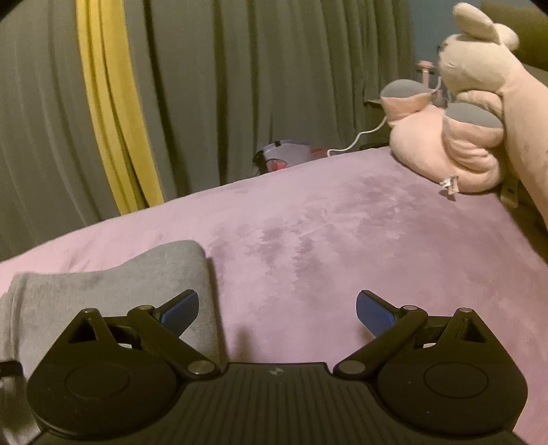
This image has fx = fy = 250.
- what depth is point (316, 142) at
Answer in a sentence.
- From the look of it, point (316, 142) is 121.3cm from the camera.
- Point (126, 236) vs point (272, 43), which is nearer the lens? Answer in a sentence.
- Comparing point (126, 236) and point (272, 43), the smaller distance from the camera belongs to point (126, 236).
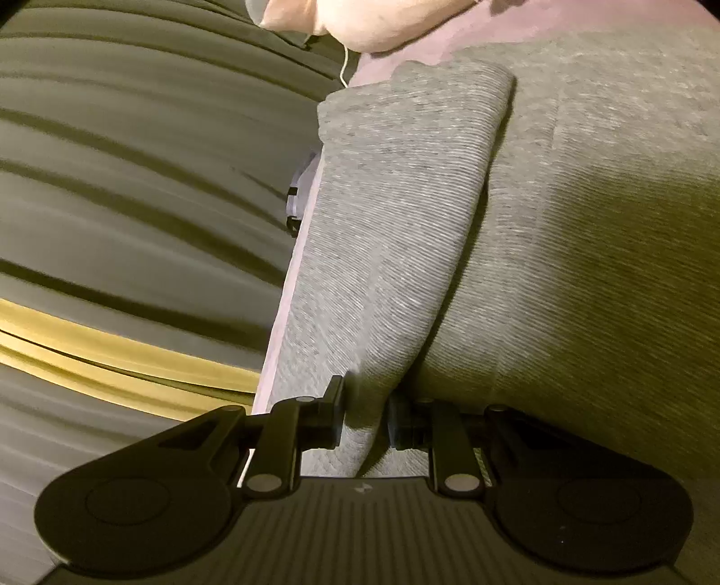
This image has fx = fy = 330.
- what depth is point (461, 113) at
Answer in a sentence.
- From the look of it, point (461, 113) is 12.4cm from the camera.
- Point (406, 109) vs point (134, 127), which is nearer the lens? Answer in a sentence.
- Comparing point (406, 109) and point (134, 127), the smaller distance from the camera belongs to point (406, 109).
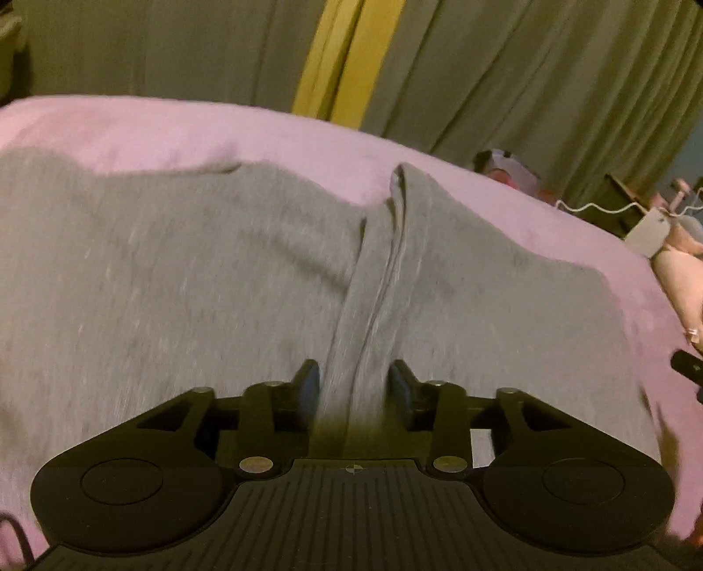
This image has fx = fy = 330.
- what depth is point (378, 91) at
Answer in a sentence.
- From the look of it, point (378, 91) is 88.2cm from the camera.
- Point (273, 468) vs point (173, 145), which is nearer the lens? Answer in a sentence.
- Comparing point (273, 468) and point (173, 145), the smaller distance from the camera belongs to point (273, 468).
